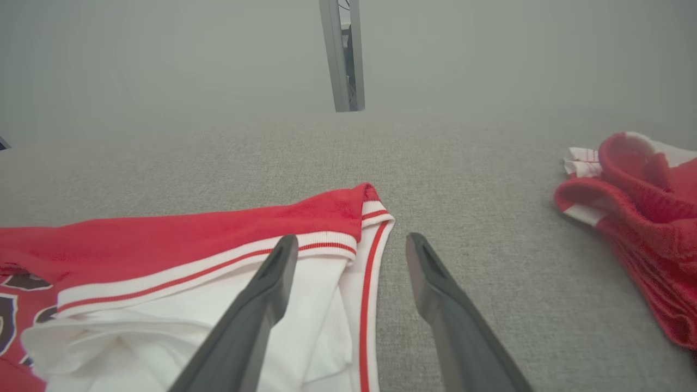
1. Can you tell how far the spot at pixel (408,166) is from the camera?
22.1 centimetres
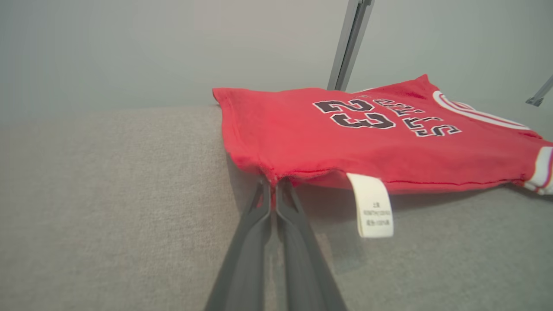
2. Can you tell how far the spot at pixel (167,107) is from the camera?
27.9 centimetres
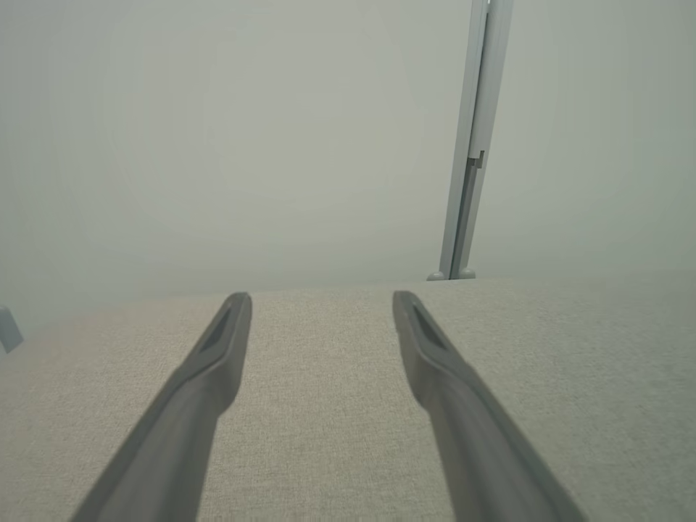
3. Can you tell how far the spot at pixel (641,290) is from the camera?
48.9 centimetres
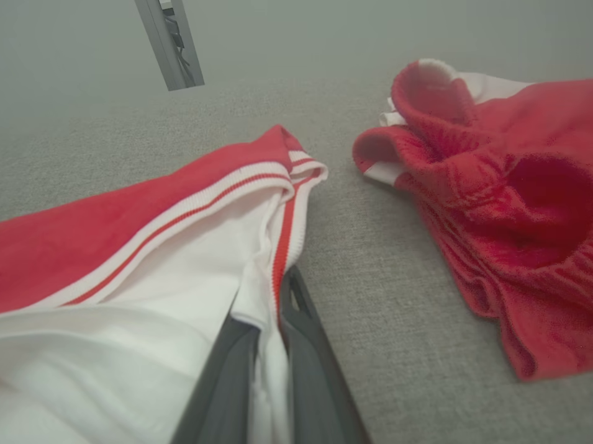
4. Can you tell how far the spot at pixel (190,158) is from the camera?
18.9 centimetres
